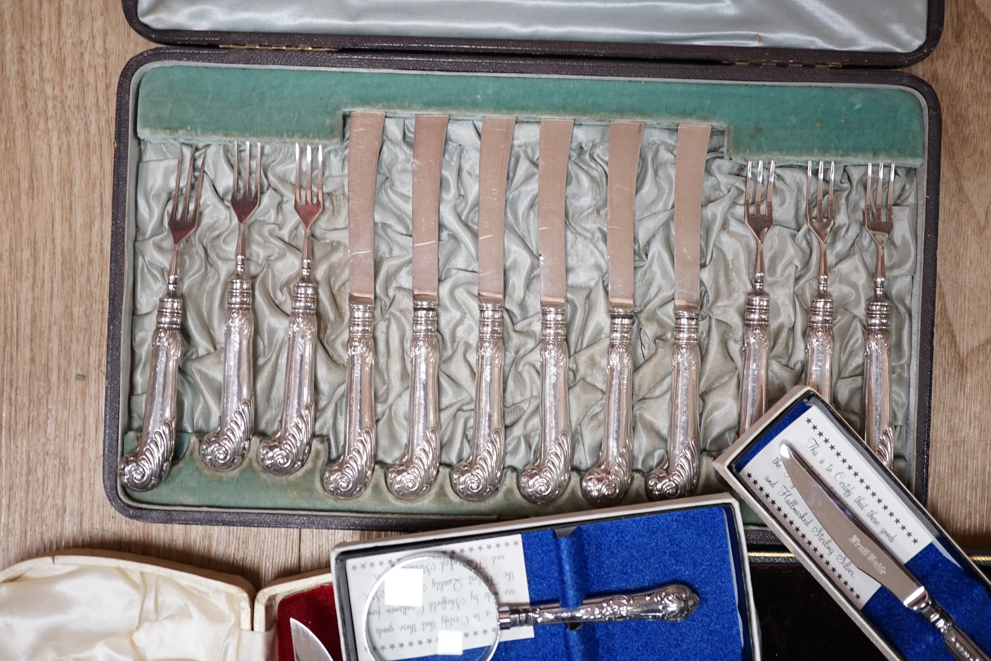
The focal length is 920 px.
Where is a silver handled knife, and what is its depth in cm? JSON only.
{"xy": [620, 321], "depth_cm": 49.5}
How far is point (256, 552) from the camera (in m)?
0.514
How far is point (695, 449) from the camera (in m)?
0.487
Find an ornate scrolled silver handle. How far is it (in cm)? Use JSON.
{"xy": [617, 418], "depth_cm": 49.0}
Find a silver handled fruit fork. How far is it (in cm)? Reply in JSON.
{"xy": [165, 356], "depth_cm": 48.5}
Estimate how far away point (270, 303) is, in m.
0.503
